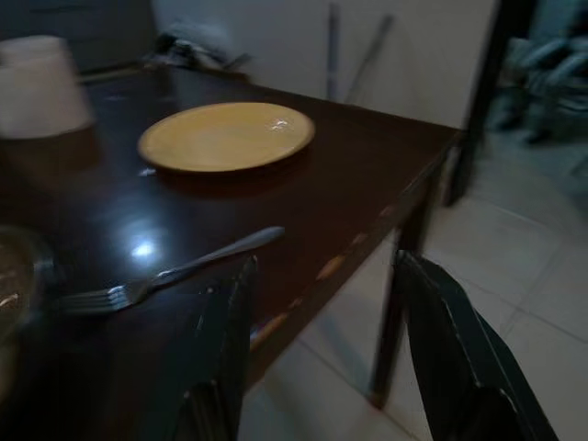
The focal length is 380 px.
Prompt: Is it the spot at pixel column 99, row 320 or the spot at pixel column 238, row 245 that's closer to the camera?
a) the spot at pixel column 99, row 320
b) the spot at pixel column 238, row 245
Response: a) the spot at pixel column 99, row 320

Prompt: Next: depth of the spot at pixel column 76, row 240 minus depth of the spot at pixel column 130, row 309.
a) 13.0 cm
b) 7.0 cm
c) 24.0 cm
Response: b) 7.0 cm

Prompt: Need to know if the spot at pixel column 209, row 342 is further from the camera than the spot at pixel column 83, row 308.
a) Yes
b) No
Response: b) No

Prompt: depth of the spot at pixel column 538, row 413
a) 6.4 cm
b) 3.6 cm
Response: a) 6.4 cm

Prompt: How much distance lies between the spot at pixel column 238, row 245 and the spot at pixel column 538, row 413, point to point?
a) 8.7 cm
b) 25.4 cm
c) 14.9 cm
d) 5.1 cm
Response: b) 25.4 cm

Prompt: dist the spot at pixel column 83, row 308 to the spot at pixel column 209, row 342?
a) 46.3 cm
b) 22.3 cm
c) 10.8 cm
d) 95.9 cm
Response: b) 22.3 cm

